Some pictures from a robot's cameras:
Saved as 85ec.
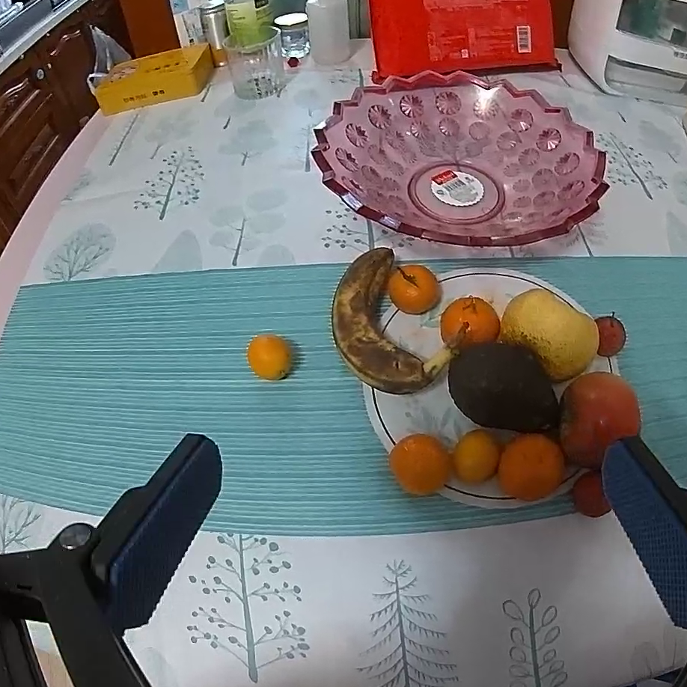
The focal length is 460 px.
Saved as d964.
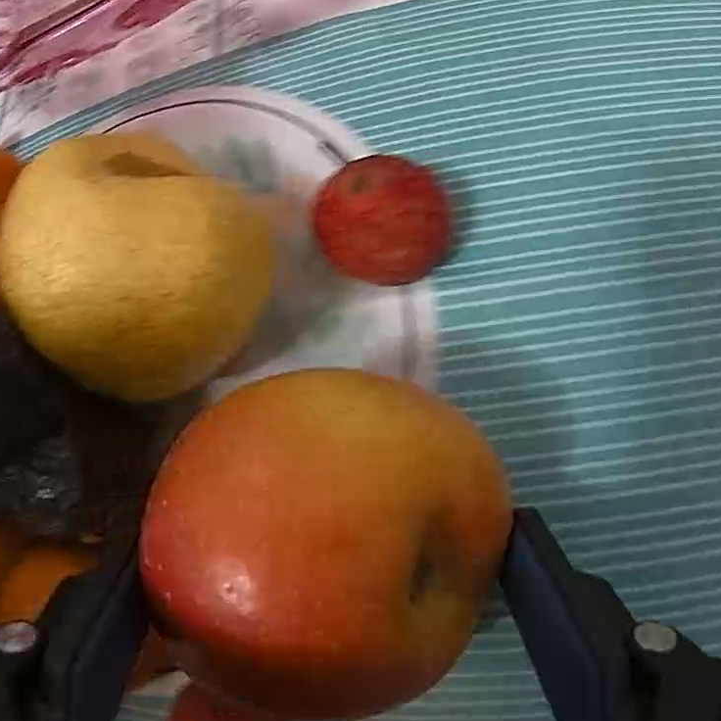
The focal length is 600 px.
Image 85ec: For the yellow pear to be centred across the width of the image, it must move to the left.
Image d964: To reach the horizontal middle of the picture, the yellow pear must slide right.
